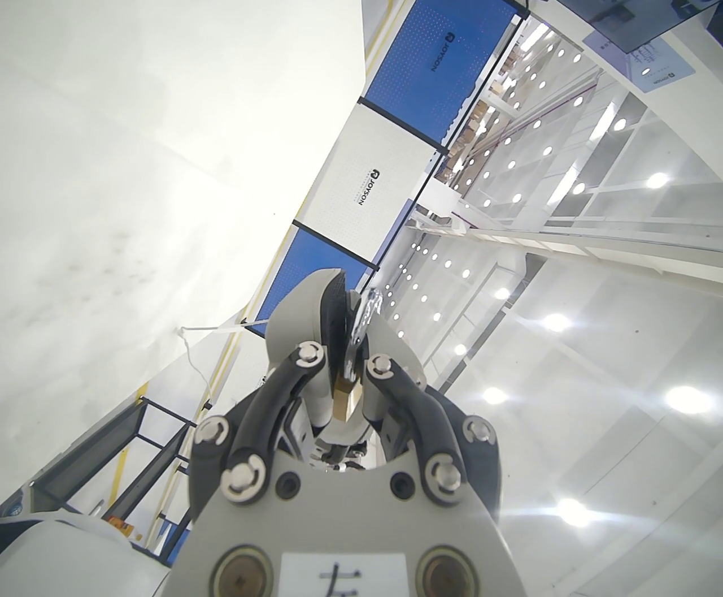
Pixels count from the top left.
<question>depth from camera for the spot at (626,351)
Give it in feet. A rough figure will do. Answer in JSON.</question>
<answer>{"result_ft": 10}</answer>
<question>Quick one: depth of the spot at (522,281), in feet? A rough figure will do. Answer in JSON.</question>
<answer>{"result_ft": 14}</answer>
<question>which is deeper the lock seen at (364,319) or the spot at (439,431)
Answer in JSON.</question>
<answer>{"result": "lock seen at (364,319)"}</answer>
<question>Which of these is closer to the viewer: the spot at (200,102) or the spot at (470,324)? Answer in JSON.</question>
<answer>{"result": "spot at (200,102)"}</answer>
<question>How far from the camera would you say the spot at (629,316) is, in feet? A rough figure will do. Answer in JSON.</question>
<answer>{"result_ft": 10}</answer>
<question>Tell me the distance between the camera and the spot at (482,89). Give it in feet. A rough figure will do. Answer in JSON.</question>
<answer>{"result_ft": 8}</answer>
<question>What distance is there between the spot at (629,316) and the lock seen at (364,319), in feet? A rough figure will do. Answer in JSON.</question>
<answer>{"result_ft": 15}</answer>
